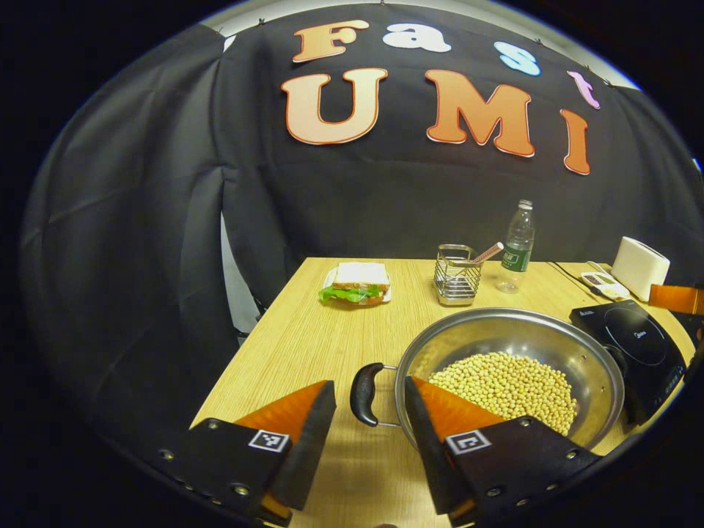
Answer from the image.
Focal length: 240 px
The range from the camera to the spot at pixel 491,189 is 59 centimetres.
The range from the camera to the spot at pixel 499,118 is 46 centimetres.
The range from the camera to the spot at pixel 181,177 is 46 centimetres.
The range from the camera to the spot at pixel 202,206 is 54 centimetres.
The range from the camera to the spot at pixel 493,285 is 48 centimetres.
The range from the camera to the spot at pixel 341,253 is 79 centimetres.
